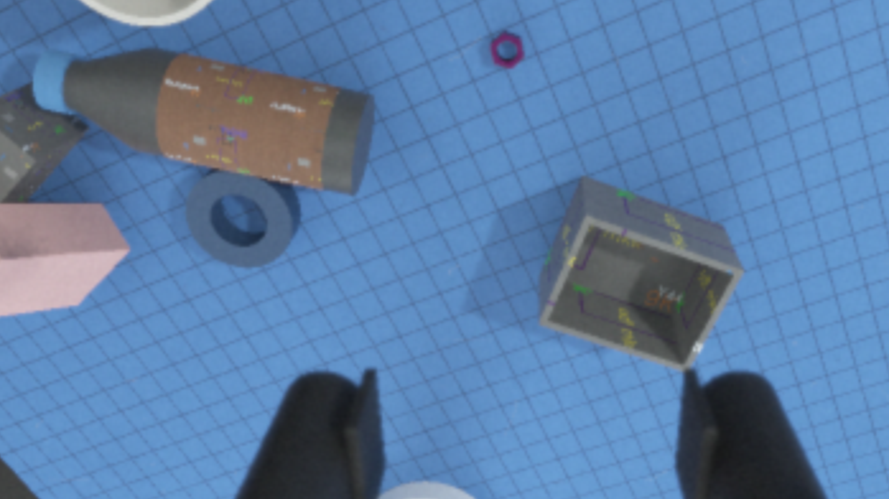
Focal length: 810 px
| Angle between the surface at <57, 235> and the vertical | 0° |
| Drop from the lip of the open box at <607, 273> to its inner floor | 53 mm |
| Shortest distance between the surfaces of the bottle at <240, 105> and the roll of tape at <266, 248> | 6 mm |
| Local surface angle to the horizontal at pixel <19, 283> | 61° |
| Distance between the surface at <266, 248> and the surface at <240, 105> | 96 mm |
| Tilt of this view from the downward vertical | 27° |
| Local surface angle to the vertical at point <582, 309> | 0° |
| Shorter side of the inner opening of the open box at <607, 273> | 60 mm |
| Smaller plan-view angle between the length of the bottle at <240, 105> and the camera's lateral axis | 10° |
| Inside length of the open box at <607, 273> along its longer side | 80 mm |
